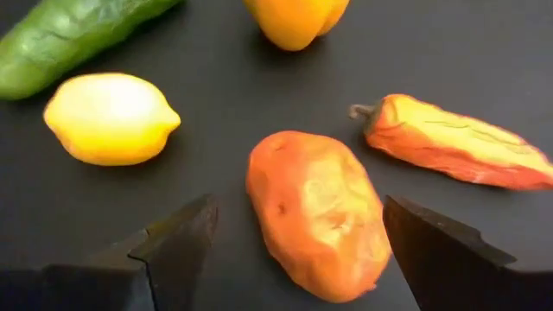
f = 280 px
How far back from the lens is the yellow lemon, in m?
Answer: About 0.148m
Where is the yellow lemon left-right relative to the gripper fingers, and how far, in m?
Answer: Left by 0.099m
Please estimate how far the yellow bell pepper at [295, 21] lies ahead of the gripper tips along its pointing axis. Report lengths in m.
Answer: About 0.111m
Along the gripper's forward direction, how far do the fingertips have left to the long orange pepper at [436, 138], in m?
Answer: About 0.067m
Could you tell me the side and height adjustment to line the gripper up with the long orange pepper at [436, 138], in m?
Answer: Right by 0.085m, up by 0.006m
find the forward offset of the green cucumber from the fingertips along the approach axis
Report lengths in m.
Answer: About 0.109m
